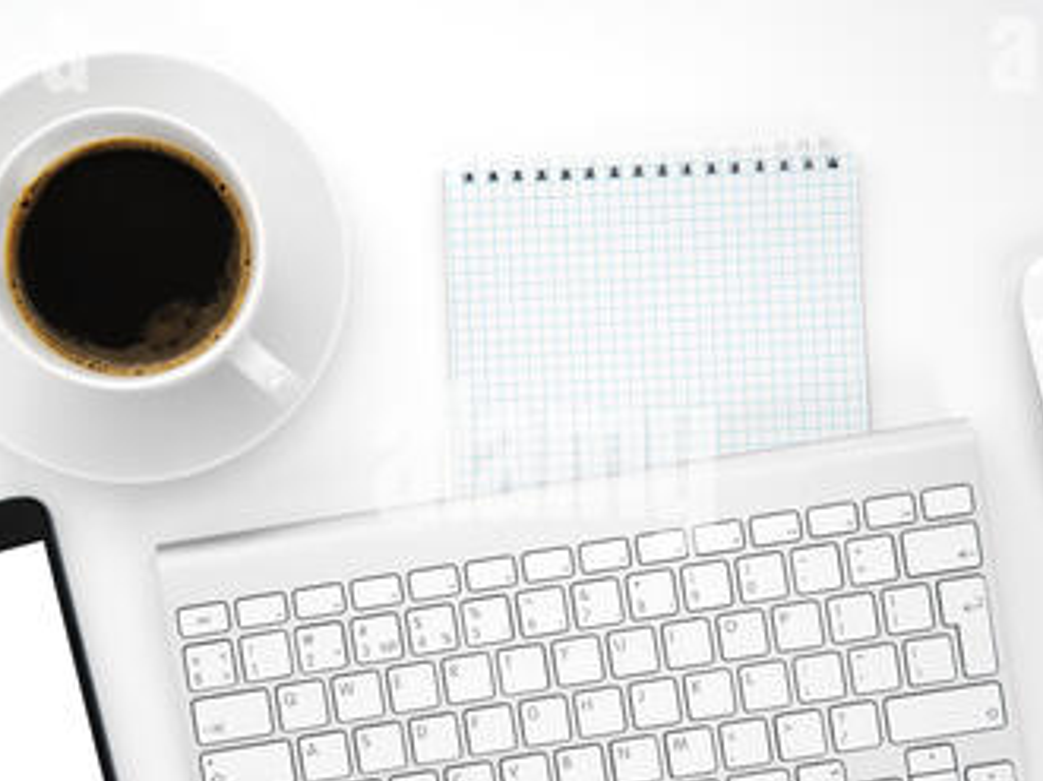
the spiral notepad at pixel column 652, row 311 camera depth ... 649 mm
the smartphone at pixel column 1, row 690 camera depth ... 639 mm
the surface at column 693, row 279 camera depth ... 649 mm
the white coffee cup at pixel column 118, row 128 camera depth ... 584 mm
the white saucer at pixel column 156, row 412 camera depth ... 621 mm
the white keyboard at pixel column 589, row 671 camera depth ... 630 mm
